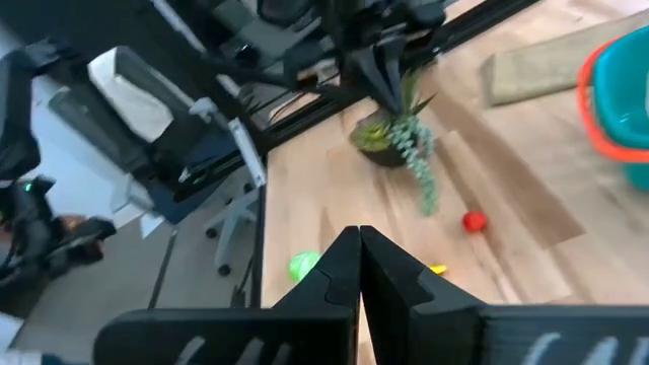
spiky potted plant pixel	(400, 137)
3D dist the spot at pixel (80, 150) to the spot at pixel (228, 195)	58.0 inches
the spot at pixel (433, 253)–the spot at pixel (411, 246) distance	1.2 inches
